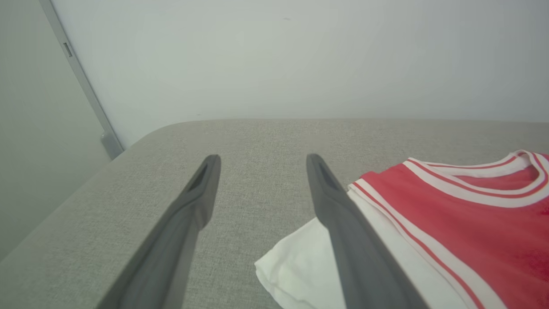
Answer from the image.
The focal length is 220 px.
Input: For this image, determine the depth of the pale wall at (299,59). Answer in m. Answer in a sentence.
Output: From where the picture was taken, the pale wall at (299,59) is about 0.496m away.
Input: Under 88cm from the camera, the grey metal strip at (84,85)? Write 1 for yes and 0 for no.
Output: 1
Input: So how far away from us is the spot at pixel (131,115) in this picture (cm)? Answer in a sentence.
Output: The camera is separated from the spot at pixel (131,115) by 67.7cm.
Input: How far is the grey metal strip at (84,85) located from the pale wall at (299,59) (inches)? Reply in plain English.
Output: Straight-line distance, the grey metal strip at (84,85) to the pale wall at (299,59): 24.8in.
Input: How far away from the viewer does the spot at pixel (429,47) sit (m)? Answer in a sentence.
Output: From the lens, the spot at pixel (429,47) is about 0.440m away.
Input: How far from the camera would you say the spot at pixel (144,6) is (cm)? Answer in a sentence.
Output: Seen from the camera, the spot at pixel (144,6) lies at a depth of 47.6cm.
